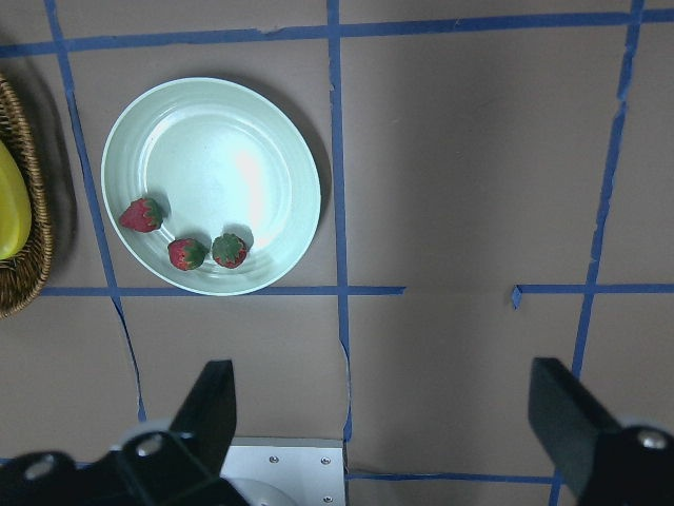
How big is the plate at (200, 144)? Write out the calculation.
Actual span ≈ 19.4 cm
Edge pixels: (129, 105), (291, 267)
Span in the image = sqrt((291 - 129)^2 + (267 - 105)^2) = 229 px
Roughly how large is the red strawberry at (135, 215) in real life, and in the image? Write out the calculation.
Actual span ≈ 3.5 cm
Edge pixels: (121, 215), (161, 215)
Span in the image = 161 - 121 = 40 px
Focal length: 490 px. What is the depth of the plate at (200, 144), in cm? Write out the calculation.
Distance from the camera = focal length * actual span / span in the image = 490 * 19.4 / 229 = 41.5 cm
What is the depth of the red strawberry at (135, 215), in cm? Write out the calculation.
Distance from the camera = focal length * actual span / span in the image = 490 * 3.5 / 40 = 42.9 cm
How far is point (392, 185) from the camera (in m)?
0.45
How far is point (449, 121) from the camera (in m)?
0.42
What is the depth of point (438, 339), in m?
0.50
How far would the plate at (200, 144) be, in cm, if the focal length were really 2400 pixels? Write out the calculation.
Distance from the camera = focal length * actual span / span in the image = 2400 * 19.4 / 229 = 203.3 cm
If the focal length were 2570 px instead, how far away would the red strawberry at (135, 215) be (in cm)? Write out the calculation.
Distance from the camera = focal length * actual span / span in the image = 2570 * 3.5 / 40 = 224.9 cm
